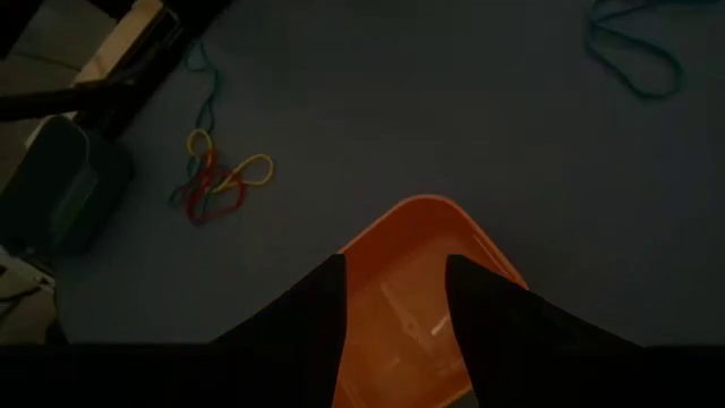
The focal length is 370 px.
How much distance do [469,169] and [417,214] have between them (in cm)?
6.8

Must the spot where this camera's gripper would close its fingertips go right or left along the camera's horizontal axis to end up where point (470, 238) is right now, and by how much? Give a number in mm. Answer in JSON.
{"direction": "right", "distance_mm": 54}

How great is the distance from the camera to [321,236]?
308 millimetres

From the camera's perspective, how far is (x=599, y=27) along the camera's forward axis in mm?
256

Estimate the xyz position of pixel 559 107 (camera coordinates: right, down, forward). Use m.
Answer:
(0.134, -0.069, 0.253)

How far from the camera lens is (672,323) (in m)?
0.20

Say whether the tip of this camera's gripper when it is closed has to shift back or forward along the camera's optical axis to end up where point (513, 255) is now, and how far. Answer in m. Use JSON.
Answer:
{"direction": "forward", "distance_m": 0.132}

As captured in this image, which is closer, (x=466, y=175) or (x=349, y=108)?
(x=466, y=175)

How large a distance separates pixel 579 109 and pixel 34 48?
92.1 cm

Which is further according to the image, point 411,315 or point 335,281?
point 411,315

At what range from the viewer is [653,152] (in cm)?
22.3

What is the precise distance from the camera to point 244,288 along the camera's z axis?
12.90 inches

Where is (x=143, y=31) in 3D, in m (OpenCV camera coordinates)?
(-0.291, -0.229, 0.473)

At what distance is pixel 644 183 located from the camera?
22.1 centimetres

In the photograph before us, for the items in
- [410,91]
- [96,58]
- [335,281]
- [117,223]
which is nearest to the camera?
[335,281]

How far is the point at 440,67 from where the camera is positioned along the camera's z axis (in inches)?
11.83

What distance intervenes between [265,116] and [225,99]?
66 mm

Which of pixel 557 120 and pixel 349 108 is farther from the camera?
pixel 349 108

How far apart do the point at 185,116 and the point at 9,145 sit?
28.4 centimetres

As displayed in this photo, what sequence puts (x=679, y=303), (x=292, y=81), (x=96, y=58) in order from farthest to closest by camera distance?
(x=96, y=58) > (x=292, y=81) > (x=679, y=303)

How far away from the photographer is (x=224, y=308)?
33.1 cm

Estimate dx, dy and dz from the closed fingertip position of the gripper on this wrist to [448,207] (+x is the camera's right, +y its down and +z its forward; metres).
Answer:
(0.036, -0.018, 0.102)

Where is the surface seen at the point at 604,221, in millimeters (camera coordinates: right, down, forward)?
(147, 9, 224)

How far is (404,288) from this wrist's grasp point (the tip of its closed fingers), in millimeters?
159

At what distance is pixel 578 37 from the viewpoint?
0.852 ft

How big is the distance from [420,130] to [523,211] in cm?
10.1

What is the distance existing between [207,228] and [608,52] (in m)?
0.37
